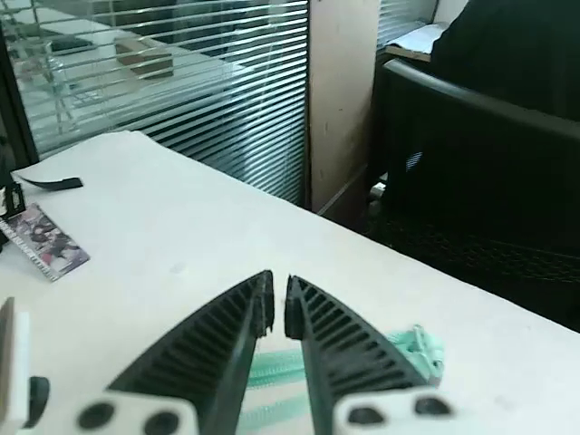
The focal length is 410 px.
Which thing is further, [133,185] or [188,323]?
[133,185]

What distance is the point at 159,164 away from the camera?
60.7 centimetres

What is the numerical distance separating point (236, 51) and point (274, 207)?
62.3 cm

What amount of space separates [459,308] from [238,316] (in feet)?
1.316

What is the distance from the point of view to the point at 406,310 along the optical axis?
0.446 m

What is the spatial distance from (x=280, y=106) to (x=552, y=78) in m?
0.770

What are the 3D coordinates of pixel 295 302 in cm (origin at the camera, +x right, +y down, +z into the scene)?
(-0.1, 2.6, 12.7)

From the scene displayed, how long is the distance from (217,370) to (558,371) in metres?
0.435

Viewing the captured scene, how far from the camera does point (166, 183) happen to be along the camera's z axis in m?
0.572

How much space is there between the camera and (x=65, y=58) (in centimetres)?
69.3

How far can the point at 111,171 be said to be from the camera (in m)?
0.585

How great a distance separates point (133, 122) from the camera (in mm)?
841

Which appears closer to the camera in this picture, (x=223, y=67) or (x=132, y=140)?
(x=132, y=140)

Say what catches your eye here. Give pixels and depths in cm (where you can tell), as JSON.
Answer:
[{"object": "black strip", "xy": [54, 184], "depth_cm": 55.6}, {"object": "small printed card", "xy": [45, 248], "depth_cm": 45.3}, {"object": "dark chair", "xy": [489, 182], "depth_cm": 60.8}, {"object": "green zipper", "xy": [271, 367]}]

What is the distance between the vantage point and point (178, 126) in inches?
37.23

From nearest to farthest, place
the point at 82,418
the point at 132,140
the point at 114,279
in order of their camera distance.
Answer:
the point at 82,418 < the point at 114,279 < the point at 132,140

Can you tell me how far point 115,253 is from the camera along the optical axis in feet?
1.530

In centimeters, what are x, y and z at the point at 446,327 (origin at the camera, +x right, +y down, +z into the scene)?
(15.7, 11.6, 43.4)
